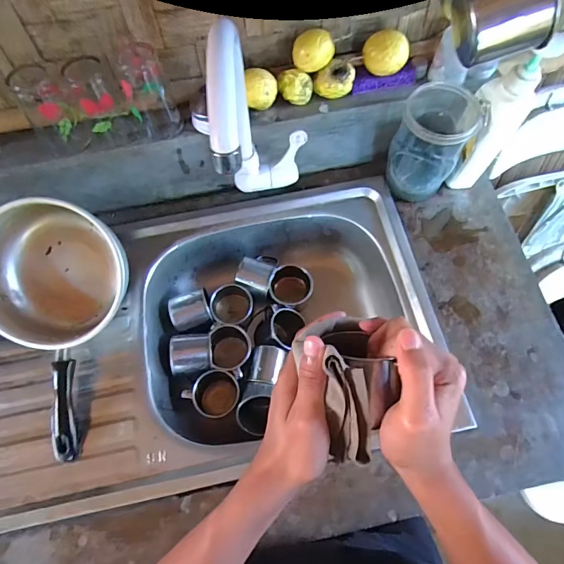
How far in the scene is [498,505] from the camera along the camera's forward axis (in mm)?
1300

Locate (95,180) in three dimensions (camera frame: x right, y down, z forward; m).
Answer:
(-0.277, -0.151, 0.587)

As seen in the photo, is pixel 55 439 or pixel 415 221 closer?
pixel 55 439

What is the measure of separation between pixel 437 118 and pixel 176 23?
38.4cm

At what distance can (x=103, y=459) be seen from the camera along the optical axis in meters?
0.513

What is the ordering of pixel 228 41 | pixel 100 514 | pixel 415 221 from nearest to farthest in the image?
pixel 228 41
pixel 100 514
pixel 415 221

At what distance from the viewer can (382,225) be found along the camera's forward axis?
2.040 ft

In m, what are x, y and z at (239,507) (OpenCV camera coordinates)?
(-0.033, 0.173, 0.304)

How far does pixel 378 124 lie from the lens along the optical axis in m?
0.601

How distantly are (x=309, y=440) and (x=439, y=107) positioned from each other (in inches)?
20.22

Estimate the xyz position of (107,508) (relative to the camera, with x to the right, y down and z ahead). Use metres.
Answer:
(-0.215, 0.280, 0.488)

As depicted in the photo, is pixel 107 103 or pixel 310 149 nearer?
pixel 107 103

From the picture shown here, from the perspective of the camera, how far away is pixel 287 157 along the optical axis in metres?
0.545

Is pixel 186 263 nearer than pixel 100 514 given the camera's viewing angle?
No

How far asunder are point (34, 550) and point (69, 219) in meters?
0.412

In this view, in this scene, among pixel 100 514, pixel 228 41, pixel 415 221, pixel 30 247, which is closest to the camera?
pixel 228 41

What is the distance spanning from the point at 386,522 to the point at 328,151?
1.729ft

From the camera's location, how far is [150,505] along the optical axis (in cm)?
48.4

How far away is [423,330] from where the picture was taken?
0.557m

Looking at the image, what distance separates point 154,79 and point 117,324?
0.339 m

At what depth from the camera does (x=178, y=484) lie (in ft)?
1.614

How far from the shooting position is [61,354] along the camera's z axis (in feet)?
1.716

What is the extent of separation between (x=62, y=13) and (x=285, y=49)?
0.276 metres
